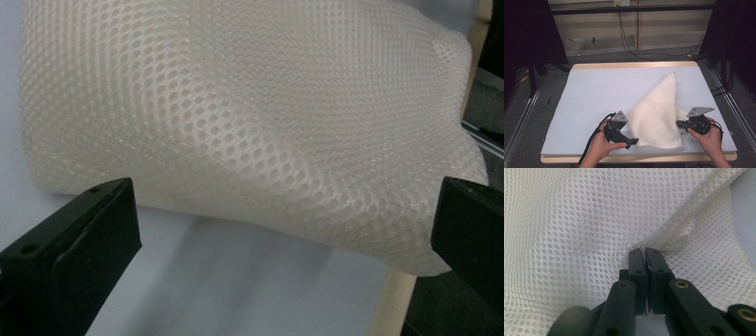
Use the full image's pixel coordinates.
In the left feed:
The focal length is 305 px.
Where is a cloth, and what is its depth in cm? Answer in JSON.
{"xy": [252, 119], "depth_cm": 11.7}
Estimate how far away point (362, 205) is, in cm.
11.7
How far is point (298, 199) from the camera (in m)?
0.113
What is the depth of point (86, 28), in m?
0.114
